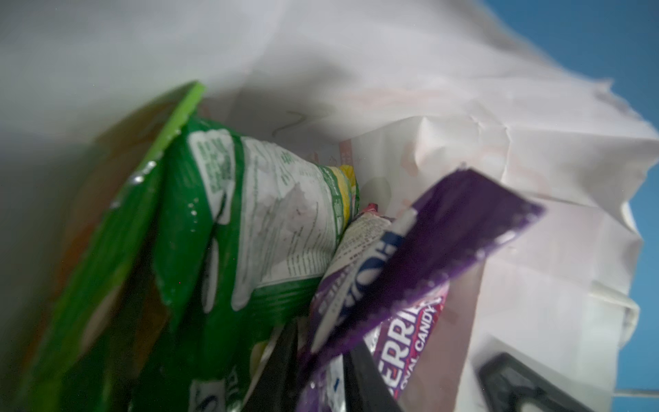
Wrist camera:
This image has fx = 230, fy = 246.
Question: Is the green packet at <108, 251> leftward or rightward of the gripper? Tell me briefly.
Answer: My answer: left.

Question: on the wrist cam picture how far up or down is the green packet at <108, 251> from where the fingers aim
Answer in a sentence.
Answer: You need 4.9 centimeters up.

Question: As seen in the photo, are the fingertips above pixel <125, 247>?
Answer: No.

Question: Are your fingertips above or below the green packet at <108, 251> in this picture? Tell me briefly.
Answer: The fingertips appear below the green packet at <108, 251> in the picture.

